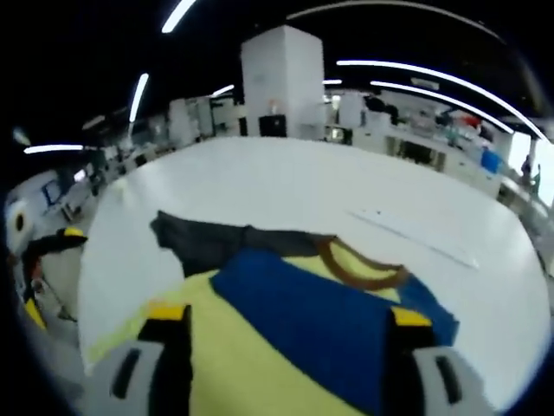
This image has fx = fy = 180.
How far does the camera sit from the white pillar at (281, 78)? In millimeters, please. 1961 mm.
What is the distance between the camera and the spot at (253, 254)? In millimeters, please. 260 mm.
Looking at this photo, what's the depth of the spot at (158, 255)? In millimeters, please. 270 mm.
